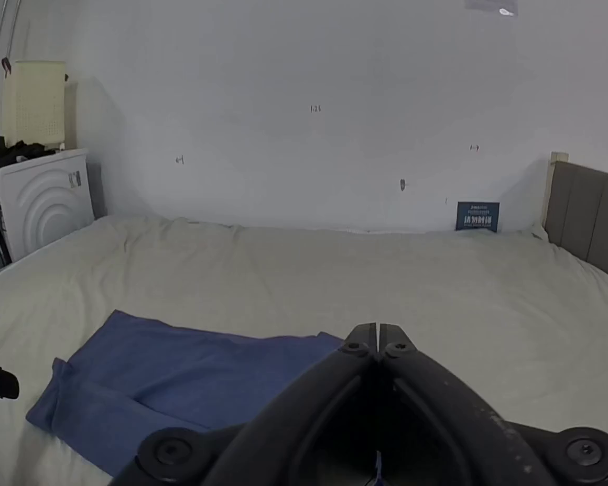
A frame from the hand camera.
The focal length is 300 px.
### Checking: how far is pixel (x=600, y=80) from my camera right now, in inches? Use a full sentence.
From the lens, pixel (x=600, y=80) is about 25.3 in away.

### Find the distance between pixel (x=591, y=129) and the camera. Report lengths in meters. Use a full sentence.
The depth of pixel (x=591, y=129) is 0.739 m.

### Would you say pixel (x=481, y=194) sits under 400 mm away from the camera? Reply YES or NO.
NO.

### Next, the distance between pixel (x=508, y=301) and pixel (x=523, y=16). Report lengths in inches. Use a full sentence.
The distance of pixel (x=508, y=301) from pixel (x=523, y=16) is about 42.1 in.

